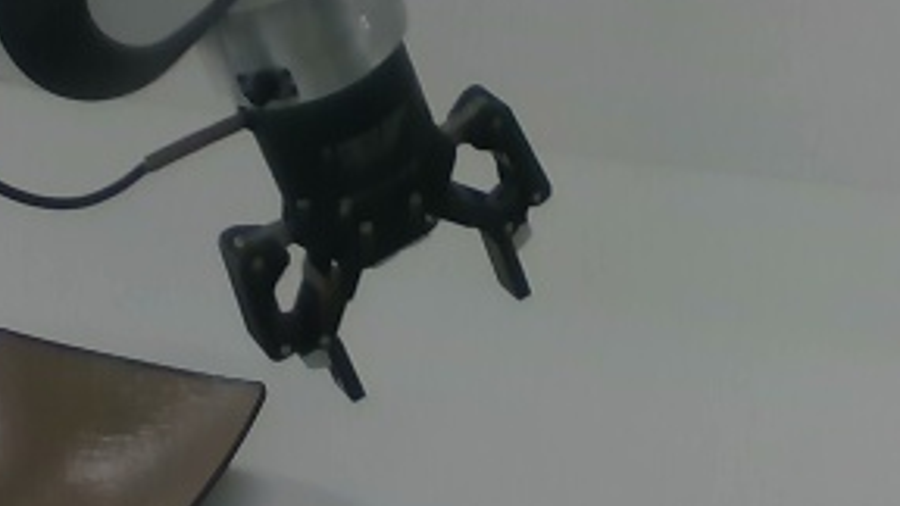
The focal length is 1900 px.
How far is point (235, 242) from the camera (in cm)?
82.3
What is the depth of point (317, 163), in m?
0.788
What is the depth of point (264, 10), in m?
0.734
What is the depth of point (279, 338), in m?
0.836
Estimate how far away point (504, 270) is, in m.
0.890
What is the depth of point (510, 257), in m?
0.878
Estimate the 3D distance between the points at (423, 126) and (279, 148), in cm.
6.2
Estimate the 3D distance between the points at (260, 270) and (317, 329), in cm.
4.5
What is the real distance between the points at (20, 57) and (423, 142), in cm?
20.4
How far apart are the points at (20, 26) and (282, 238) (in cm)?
20.4
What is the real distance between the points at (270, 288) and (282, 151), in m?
0.067
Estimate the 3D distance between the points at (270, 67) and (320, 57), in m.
0.020
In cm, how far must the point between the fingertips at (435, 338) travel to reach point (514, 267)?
5.1
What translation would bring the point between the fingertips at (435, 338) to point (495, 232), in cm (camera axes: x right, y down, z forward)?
2.7, -5.0, -2.6
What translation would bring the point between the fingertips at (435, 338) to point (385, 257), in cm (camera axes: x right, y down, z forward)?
-2.3, -3.9, -4.6
